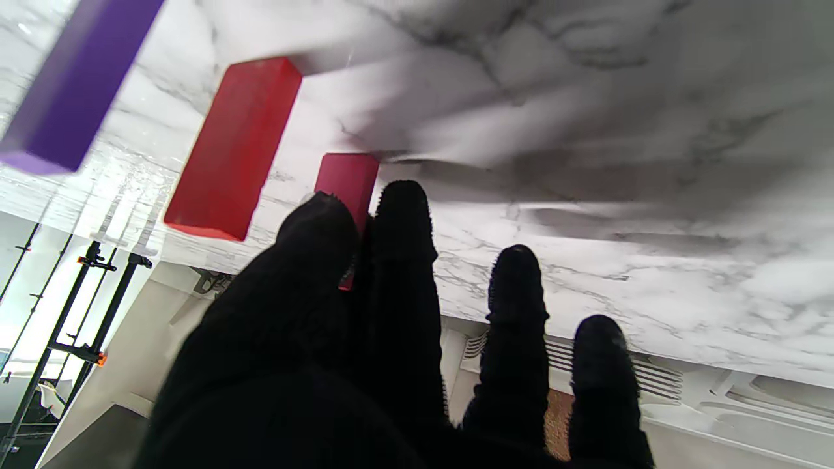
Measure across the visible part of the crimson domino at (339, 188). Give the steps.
Physical size: about 2.0 cm
Endpoints: (315, 182), (371, 196)
Apparent size = sqrt((371 - 315)^2 + (196 - 182)^2) = 58 px
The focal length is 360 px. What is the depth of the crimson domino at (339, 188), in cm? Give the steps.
Depth = focal length * physical size / apparent size = 360 * 2.0 / 58 = 12.4 cm
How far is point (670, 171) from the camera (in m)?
0.086
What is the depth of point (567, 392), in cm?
44.0
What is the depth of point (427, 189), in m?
0.130
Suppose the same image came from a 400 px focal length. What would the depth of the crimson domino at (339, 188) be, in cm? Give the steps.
Depth = focal length * physical size / apparent size = 400 * 2.0 / 58 = 13.8 cm
